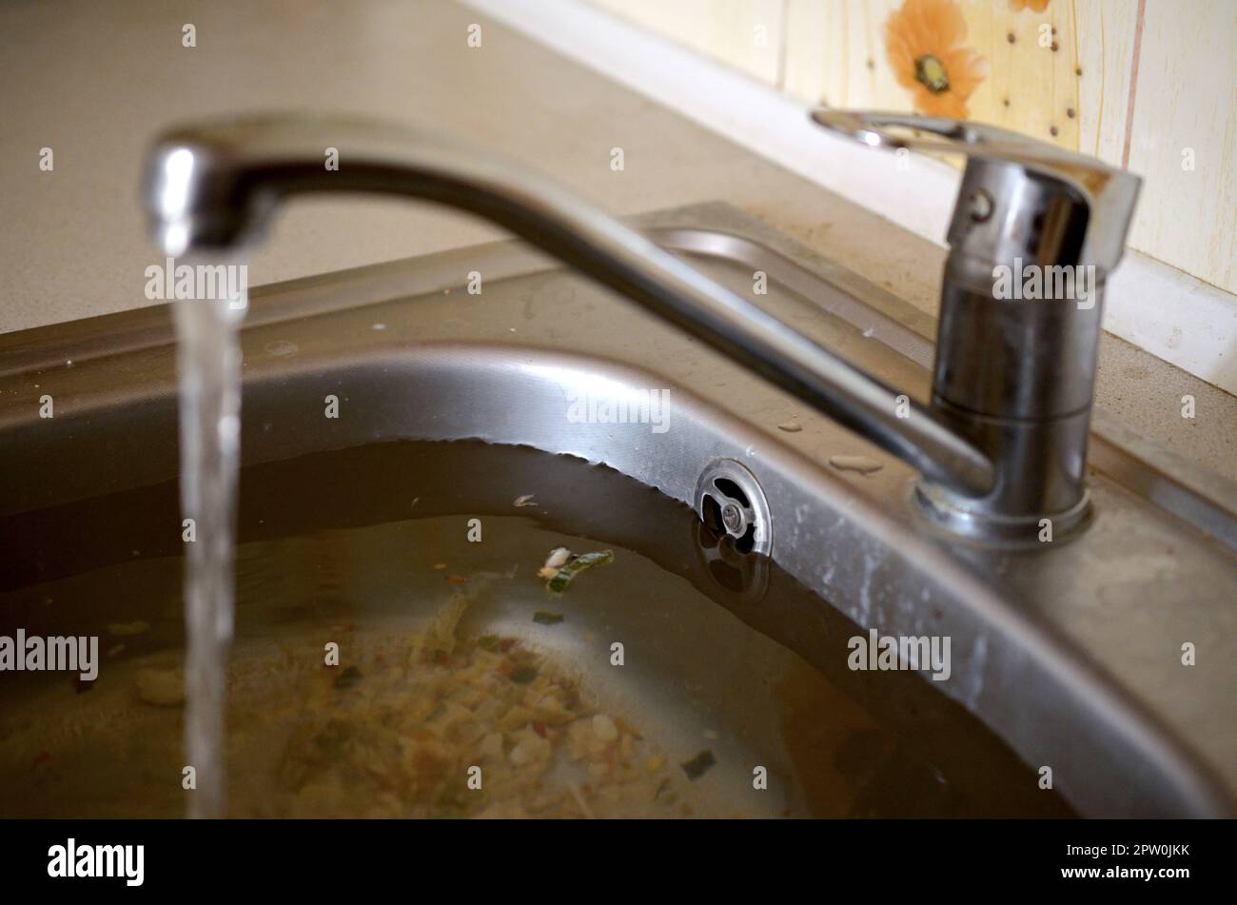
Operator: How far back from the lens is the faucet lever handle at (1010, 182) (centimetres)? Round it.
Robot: It's 54 centimetres away.
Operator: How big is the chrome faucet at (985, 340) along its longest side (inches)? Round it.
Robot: Looks like 10 inches.
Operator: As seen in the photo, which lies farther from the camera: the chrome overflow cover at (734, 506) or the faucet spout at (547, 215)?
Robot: The chrome overflow cover.
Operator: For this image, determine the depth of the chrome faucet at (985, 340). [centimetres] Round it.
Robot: The depth is 56 centimetres.
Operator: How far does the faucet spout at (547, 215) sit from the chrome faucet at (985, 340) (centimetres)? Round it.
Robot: Looks like 15 centimetres.
